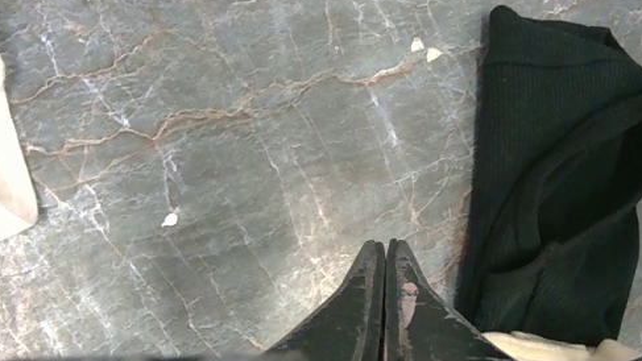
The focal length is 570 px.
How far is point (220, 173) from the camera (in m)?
0.18
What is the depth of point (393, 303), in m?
0.10
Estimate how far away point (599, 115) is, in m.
0.24
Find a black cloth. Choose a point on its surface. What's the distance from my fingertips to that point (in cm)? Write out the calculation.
Where the fingertips would meet: at (386, 255), depth: about 14.9 cm
Black cloth: at (572, 135), depth: about 23.3 cm
Ahead = object depth - fingertip depth = 23.3 - 14.9 = 8.4 cm
Right of the fingertips: about 7.5 cm
Down from the fingertips: about -3.8 cm
Total distance = sqrt(ahead^2 + right^2 + down^2) = sqrt(8.4^2 + 7.5^2 + (-3.8)^2) = 11.9 cm
